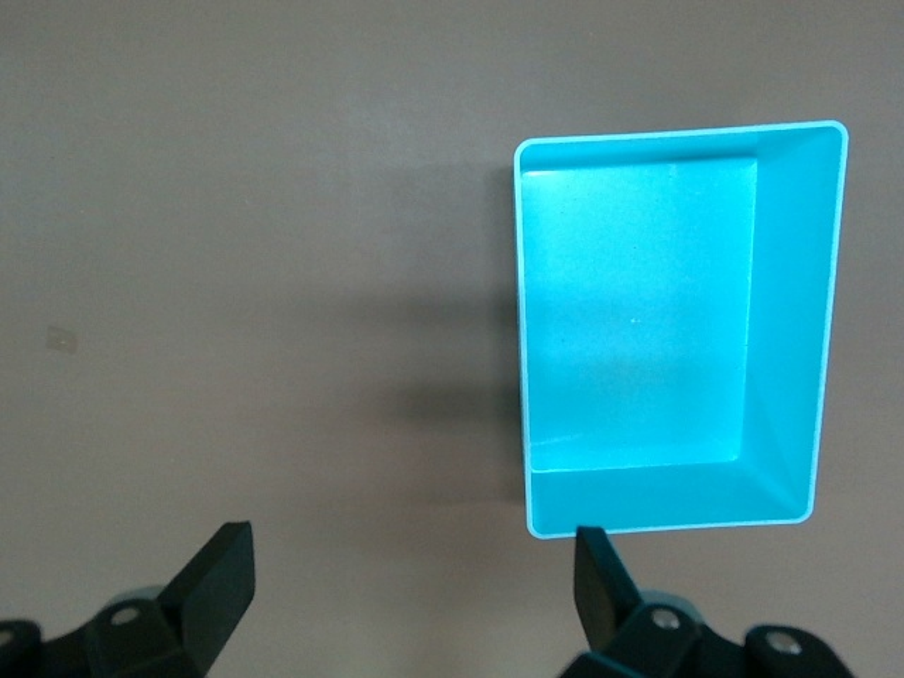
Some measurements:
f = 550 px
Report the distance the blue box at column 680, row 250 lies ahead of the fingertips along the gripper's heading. 36 cm
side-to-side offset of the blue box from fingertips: right: 22 cm
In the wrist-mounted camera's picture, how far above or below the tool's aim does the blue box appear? up: 10 cm
